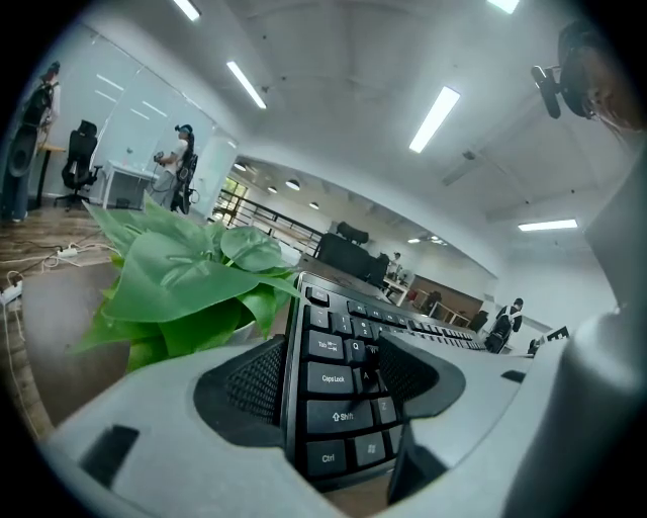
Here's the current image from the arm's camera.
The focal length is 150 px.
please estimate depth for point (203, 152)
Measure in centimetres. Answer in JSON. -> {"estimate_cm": 260.5}
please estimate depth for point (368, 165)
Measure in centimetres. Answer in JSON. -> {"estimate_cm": 302.1}
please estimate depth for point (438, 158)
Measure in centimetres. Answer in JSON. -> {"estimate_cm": 243.4}
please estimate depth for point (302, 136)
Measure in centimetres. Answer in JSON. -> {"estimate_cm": 314.3}
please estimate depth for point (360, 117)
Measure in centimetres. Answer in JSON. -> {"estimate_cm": 253.5}
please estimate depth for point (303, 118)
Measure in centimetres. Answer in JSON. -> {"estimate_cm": 309.1}
